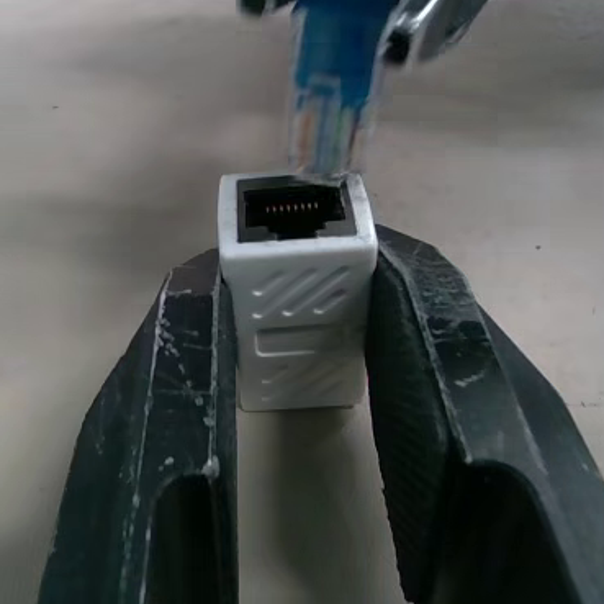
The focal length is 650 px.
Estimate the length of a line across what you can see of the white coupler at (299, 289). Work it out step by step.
Actual size ≈ 3.5 cm
Endpoints: (296, 173), (304, 407)
Size in the image = √((304 − 296)² + (407 − 173)²) = 234 px
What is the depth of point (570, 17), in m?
0.201
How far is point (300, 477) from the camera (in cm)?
9.2
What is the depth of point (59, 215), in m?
0.132
